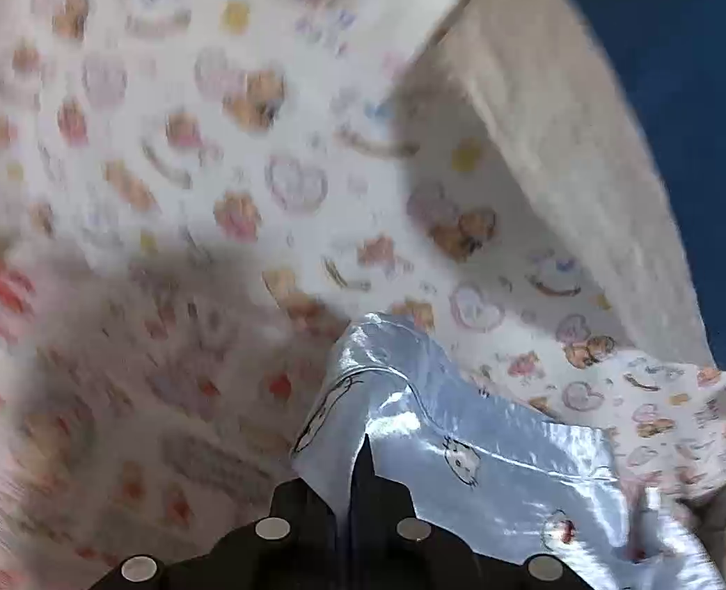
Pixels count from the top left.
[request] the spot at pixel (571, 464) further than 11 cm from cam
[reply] Yes.
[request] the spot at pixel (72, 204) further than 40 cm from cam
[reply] No.
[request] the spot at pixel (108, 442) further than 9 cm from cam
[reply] Yes.
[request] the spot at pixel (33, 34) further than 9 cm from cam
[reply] Yes.
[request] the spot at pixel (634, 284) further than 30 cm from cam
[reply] No.
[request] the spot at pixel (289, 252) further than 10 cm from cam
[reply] Yes.
